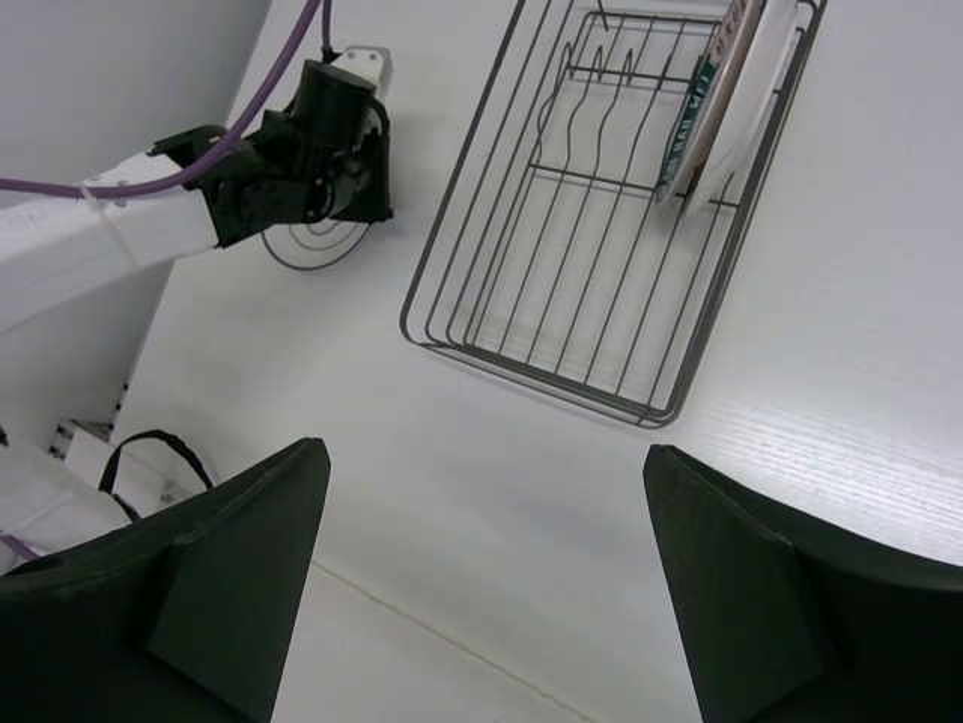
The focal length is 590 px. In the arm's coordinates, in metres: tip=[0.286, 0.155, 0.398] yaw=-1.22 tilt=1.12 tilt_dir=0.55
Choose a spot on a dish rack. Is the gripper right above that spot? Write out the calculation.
Dish rack: pixel (577, 289)
Where the gripper would land: (666, 487)
Offset right in the picture ≈ -0.070 m
Offset up in the picture ≈ 0.188 m
Picture right, in the arm's axes = (cos(yaw), sin(yaw)) = (cos(-1.22), sin(-1.22)) = (0.344, -0.939)
Picture up, in the arm's axes = (-sin(yaw), cos(yaw)) = (0.939, 0.344)
Move = offset right × picture right + offset up × picture up = -0.070 × (0.344, -0.939) + 0.188 × (0.939, 0.344) = (0.152, 0.130) m
Goal = tip + move = (0.286, 0.155) + (0.152, 0.130) = (0.438, 0.285) m
Distance to move = √(0.152² + 0.130²) = 0.200 m
Lined up (within 0.02 m)? 0.200 ≥ 0.02, so no
